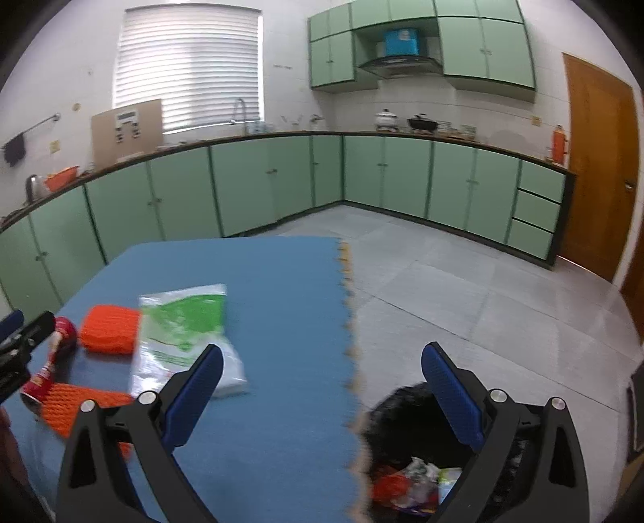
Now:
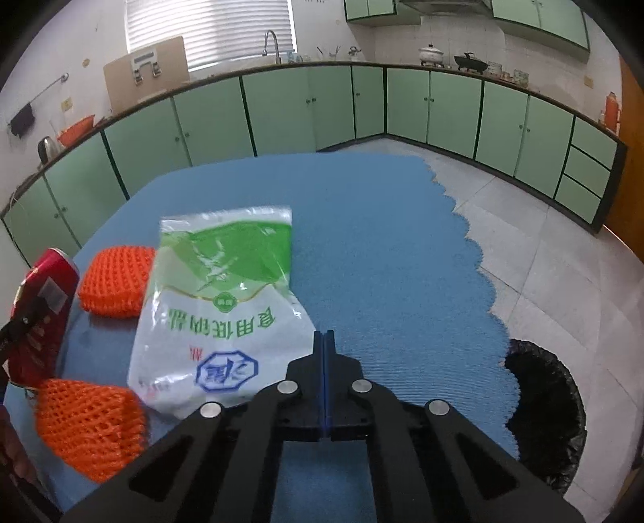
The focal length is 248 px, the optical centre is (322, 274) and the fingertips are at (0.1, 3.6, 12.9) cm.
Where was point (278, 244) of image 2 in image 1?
[217, 309]
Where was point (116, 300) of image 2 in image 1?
[110, 340]
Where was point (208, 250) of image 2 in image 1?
[172, 316]
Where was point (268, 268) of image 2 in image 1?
[210, 325]
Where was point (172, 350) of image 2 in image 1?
[155, 374]
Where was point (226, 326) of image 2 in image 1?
[183, 359]
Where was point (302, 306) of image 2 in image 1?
[233, 346]
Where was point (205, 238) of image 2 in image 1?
[170, 308]
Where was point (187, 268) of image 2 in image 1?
[160, 327]
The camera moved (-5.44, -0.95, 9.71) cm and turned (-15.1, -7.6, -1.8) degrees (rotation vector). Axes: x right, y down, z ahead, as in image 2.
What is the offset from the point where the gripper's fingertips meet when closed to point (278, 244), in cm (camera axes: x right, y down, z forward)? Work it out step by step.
Same point in image 1: (217, 309)
Lens distortion: too large to triangulate
Estimated depth ≈ 17.9 cm
Right of the camera = (x - centre x) * depth / focal length = (278 - 322) * 17.9 / 248 = -3.2 cm
Down from the camera = (y - centre y) * depth / focal length = (244 - 274) * 17.9 / 248 = -2.2 cm
From the fingertips = (right, down, depth) - fingertips = (-3.2, -2.2, 17.9) - (0.1, 3.6, 12.9) = (-3.3, -5.8, 5.0) cm
Is that point where the fingertips would close? no
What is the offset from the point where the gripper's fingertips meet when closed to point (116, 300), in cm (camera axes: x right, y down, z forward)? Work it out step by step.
Same point in image 1: (110, 340)
Lens distortion: too large to triangulate
Estimated depth ≈ 14.3 cm
Right of the camera ≈ -16.2 cm
Down from the camera ≈ 2.0 cm
From the fingertips = (right, down, depth) - fingertips = (-16.2, 2.0, 14.3) - (0.1, 3.6, 12.9) = (-16.3, -1.6, 1.4) cm
Is that point where the fingertips would close? no
